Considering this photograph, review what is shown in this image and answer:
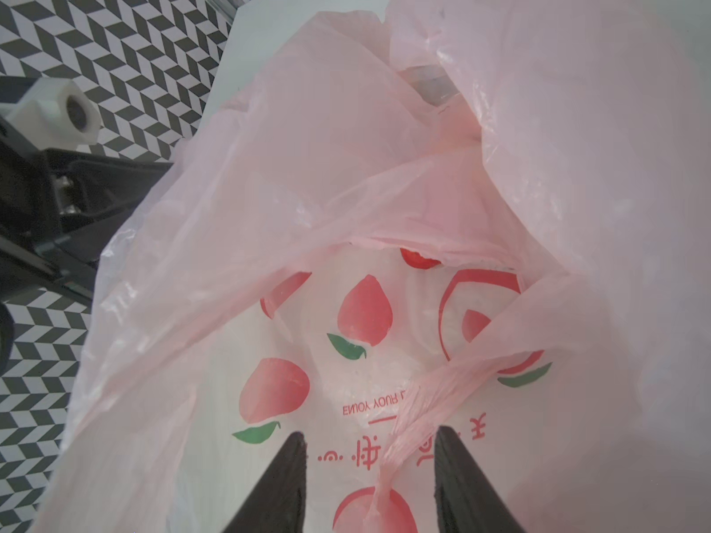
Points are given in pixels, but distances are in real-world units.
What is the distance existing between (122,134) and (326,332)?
0.52m

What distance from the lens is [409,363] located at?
0.594ft

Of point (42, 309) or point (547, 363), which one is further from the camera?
point (42, 309)

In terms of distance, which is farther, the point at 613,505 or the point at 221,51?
the point at 221,51

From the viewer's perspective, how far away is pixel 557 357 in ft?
0.48

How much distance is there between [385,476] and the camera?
0.554 feet

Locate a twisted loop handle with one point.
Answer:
(434, 392)

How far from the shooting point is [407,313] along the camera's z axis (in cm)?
18.9

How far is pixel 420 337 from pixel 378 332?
2.7 cm

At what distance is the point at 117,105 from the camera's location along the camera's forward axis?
46.7cm

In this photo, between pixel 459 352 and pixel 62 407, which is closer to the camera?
pixel 459 352

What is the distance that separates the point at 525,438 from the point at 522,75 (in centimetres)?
15.2

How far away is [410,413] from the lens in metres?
0.16

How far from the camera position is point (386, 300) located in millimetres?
195

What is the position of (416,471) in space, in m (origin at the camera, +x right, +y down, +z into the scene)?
(0.033, 0.108, 0.168)

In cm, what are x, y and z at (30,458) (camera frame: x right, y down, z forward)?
(-53.1, 29.3, 46.1)

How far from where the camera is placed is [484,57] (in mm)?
124

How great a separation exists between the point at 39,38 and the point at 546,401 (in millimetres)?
675
